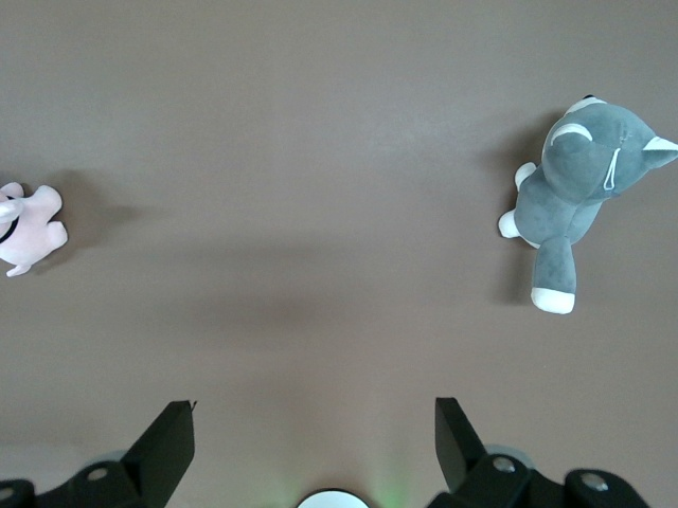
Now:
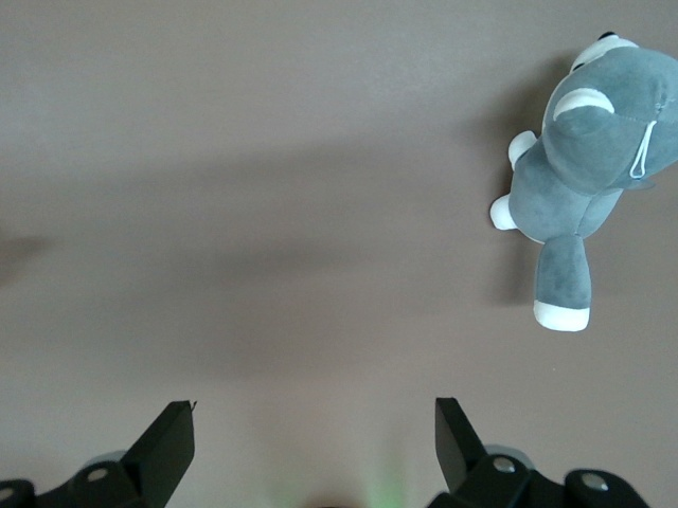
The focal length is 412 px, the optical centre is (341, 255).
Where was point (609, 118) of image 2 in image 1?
[589, 143]
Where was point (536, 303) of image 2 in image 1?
[533, 289]
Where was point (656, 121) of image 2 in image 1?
[620, 148]
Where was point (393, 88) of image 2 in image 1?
[431, 121]
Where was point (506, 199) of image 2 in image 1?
[512, 212]
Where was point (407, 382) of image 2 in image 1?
[419, 368]
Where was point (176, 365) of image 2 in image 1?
[222, 334]
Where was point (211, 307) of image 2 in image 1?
[262, 283]
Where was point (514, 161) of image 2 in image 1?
[519, 183]
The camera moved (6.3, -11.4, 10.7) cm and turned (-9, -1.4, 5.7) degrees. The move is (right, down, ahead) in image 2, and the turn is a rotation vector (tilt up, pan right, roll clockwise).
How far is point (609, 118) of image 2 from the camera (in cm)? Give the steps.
Match in image 1: (589, 143)
Lens distortion: small
Without the rotation = (589, 143) rotated by (9, 1.4, -5.7) degrees = (603, 40)
Shift in y = 40 - 118 = -78 px
Pixels from centre = 40 - 255 = -215 px
Depth = (focal length * move down - pixels from centre * move ahead) / shift = (412 * (-11.4) - (-215) * 10.7) / (-78) = (-4696.8 - (-2300.5)) / (-78) = -2396.3 / (-78) = 30.7 cm
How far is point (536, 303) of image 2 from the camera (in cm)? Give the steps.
Match in image 1: (533, 289)
Lens distortion: small
Without the rotation = (533, 289) rotated by (9, 1.4, -5.7) degrees = (545, 204)
Shift in y = 204 - 303 = -99 px
Pixels from centre = 204 - 255 = -51 px
Depth = (focal length * move down - pixels from centre * move ahead) / shift = (412 * (-11.4) - (-51) * 10.7) / (-99) = (-4696.8 - (-545.7)) / (-99) = -4151.1 / (-99) = 41.9 cm
